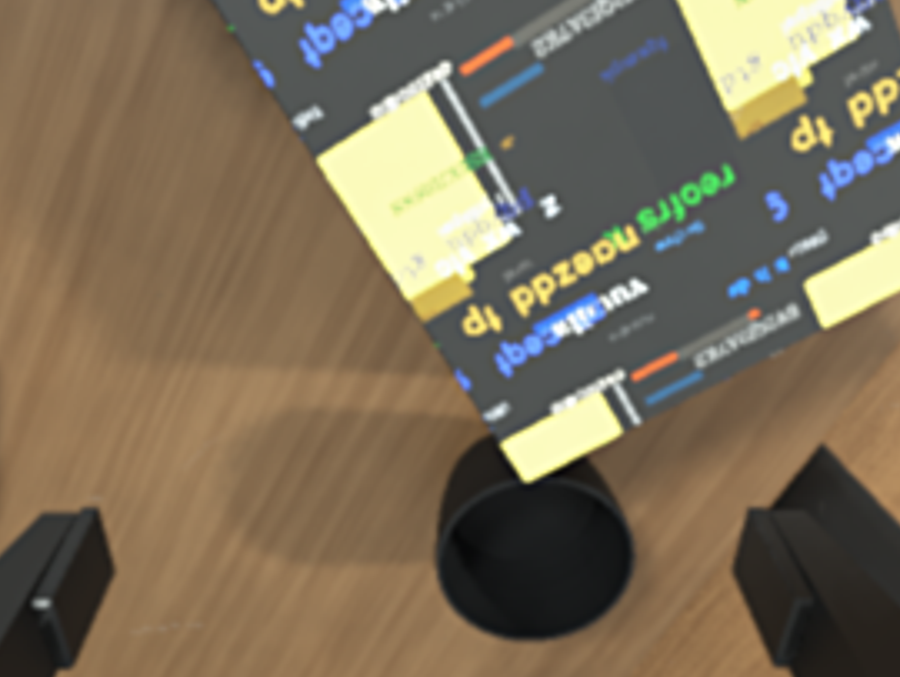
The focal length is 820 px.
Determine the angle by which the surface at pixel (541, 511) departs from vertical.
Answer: 90°
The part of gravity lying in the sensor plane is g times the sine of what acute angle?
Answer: 21°
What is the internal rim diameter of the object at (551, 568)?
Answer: 6.6 centimetres
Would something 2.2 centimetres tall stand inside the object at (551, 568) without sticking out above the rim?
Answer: yes
